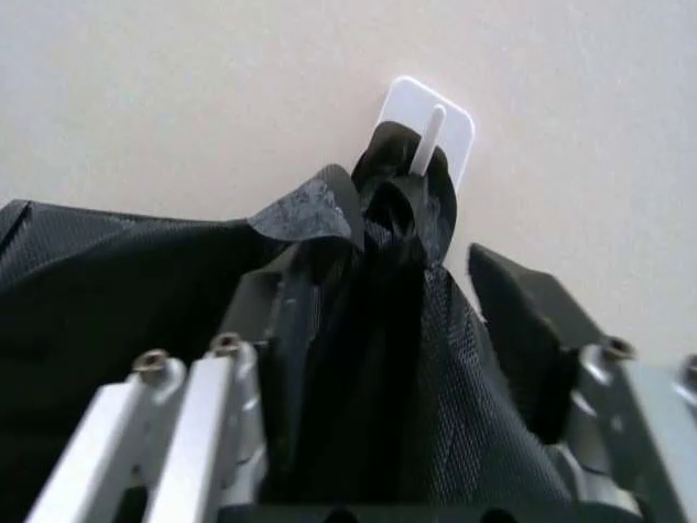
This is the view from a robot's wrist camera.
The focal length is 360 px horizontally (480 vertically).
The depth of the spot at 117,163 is 0.188 m.
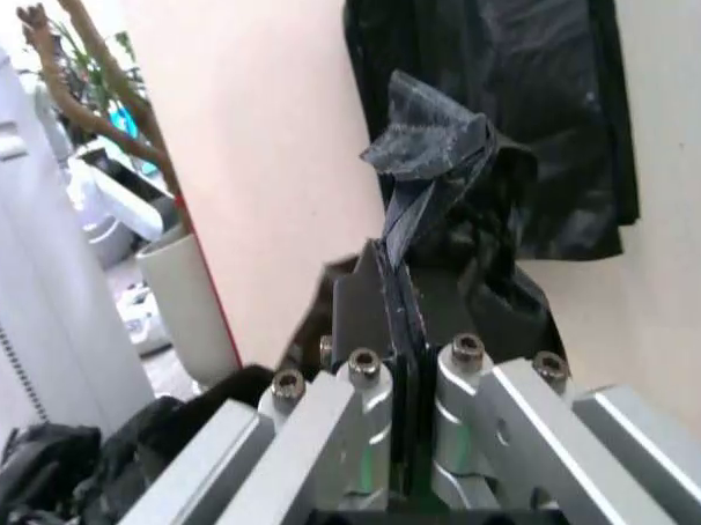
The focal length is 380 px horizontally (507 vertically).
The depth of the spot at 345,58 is 0.555 m.
